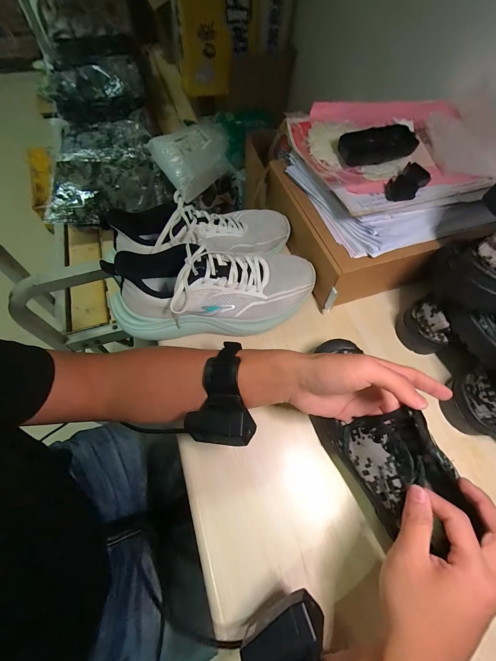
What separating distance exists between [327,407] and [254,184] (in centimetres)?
80.3

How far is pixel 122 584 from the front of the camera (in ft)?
1.37

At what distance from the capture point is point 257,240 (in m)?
0.42

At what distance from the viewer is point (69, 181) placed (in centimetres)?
91.7

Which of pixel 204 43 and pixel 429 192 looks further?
pixel 204 43

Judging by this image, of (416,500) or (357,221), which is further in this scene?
(357,221)

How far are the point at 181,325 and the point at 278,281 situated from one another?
0.485 ft

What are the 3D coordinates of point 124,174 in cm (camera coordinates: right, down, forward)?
(-43.2, -54.5, 96.0)

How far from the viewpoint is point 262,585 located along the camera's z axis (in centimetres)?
27.7

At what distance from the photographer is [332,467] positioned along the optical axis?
1.089 feet

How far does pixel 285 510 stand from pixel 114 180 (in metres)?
1.07

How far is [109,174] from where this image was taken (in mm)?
942

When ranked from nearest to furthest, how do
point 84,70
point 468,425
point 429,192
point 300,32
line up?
point 468,425
point 429,192
point 300,32
point 84,70

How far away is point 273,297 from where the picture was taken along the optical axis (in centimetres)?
38.1

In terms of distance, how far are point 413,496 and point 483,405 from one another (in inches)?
6.04

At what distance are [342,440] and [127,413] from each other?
0.24 metres

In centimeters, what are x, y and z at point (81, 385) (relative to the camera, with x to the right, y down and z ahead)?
(-17.2, 5.7, 28.5)

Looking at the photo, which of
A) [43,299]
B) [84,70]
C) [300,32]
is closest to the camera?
[43,299]

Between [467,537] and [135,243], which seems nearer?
[467,537]

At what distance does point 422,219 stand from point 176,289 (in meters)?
0.35

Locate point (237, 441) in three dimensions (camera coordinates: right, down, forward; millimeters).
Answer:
(-10, 106, 262)

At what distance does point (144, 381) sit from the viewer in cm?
30.4

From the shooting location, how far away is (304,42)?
930 millimetres
